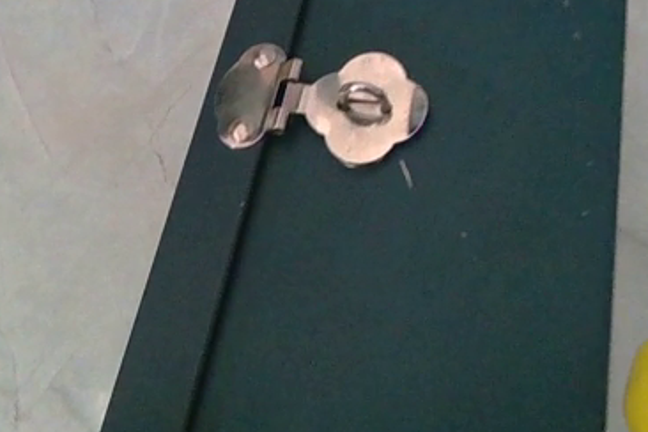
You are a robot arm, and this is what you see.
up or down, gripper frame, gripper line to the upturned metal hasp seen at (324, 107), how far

up 0.7 inches

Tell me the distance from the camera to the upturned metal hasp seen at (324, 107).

5.1 inches

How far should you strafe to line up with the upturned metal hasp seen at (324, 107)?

right 0.4 inches

